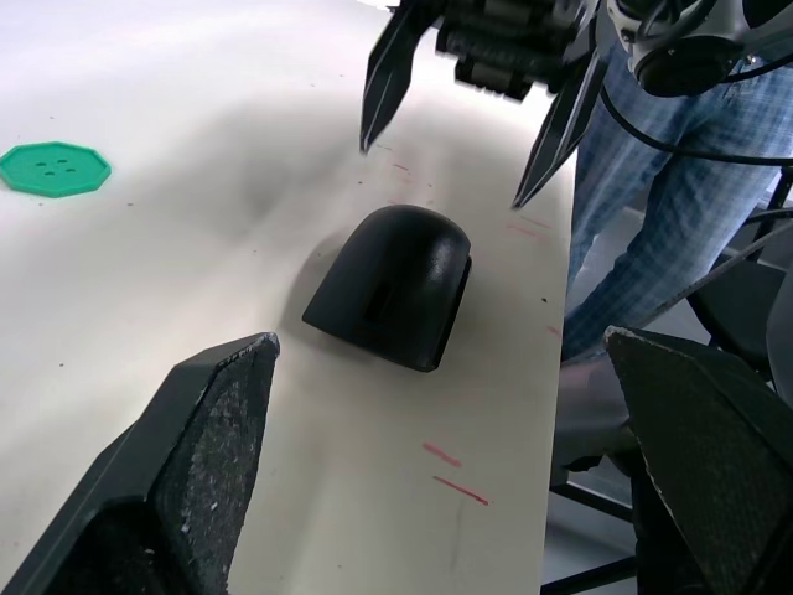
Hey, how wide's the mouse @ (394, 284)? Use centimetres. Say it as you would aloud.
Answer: Six centimetres
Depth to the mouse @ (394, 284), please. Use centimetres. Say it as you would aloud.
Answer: Twenty-two centimetres
